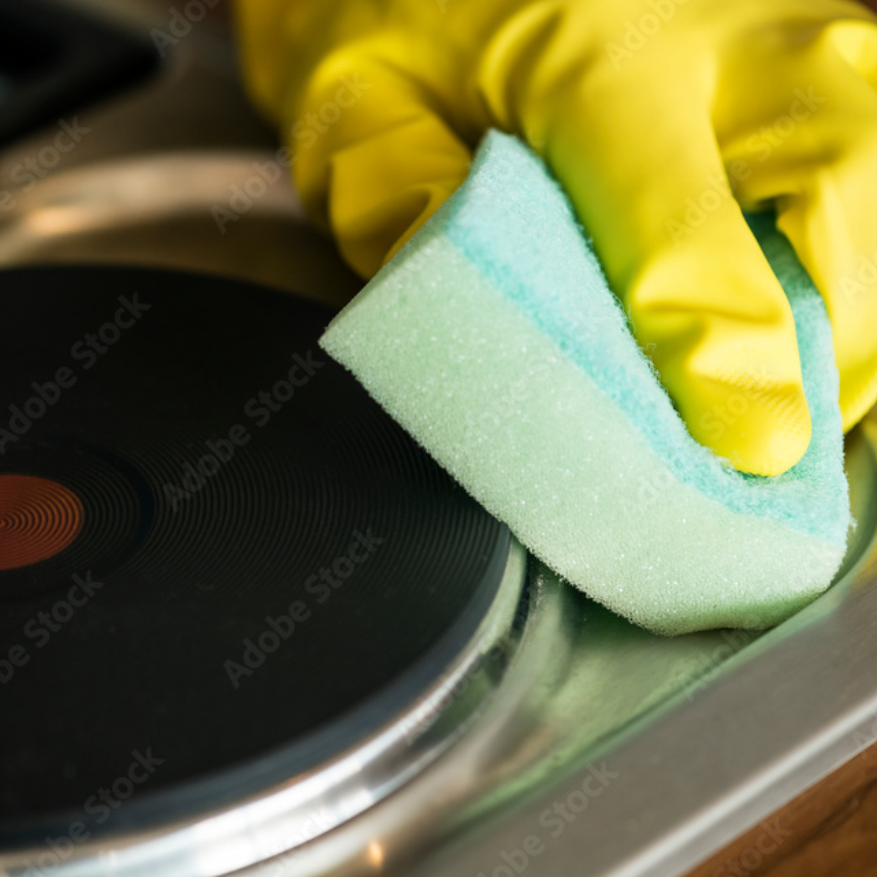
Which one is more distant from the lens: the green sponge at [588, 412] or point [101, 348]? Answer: Point [101, 348]
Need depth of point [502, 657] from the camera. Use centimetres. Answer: 34.9cm
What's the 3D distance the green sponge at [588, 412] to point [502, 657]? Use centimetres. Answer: 4.3cm
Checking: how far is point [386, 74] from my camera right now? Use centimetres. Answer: 43.9cm
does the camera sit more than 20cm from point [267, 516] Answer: Yes
